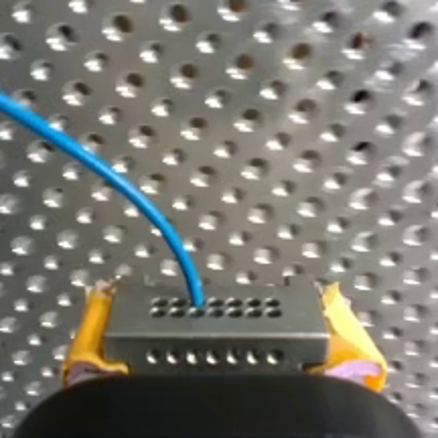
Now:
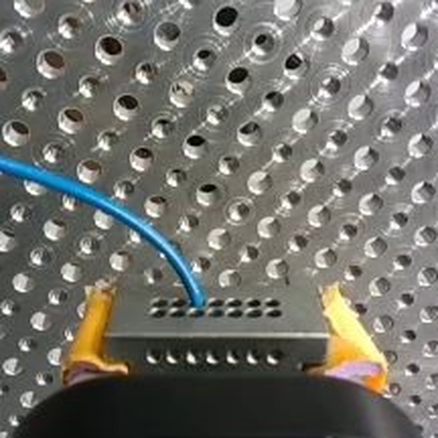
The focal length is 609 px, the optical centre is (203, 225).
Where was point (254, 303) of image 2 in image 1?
on the gripper
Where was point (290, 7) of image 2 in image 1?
out of view
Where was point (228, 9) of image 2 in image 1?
out of view
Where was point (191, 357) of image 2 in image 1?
moved
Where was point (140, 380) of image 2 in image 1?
on the gripper
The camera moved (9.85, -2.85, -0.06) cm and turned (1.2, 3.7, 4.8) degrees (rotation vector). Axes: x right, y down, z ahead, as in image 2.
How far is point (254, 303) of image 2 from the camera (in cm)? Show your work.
In image 1: it moves with the camera, so can't triangulate
Depth by eye ~ 12.1 cm
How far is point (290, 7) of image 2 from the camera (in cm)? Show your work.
In image 1: out of view, so can't triangulate
Depth by eye ~ 19.9 cm
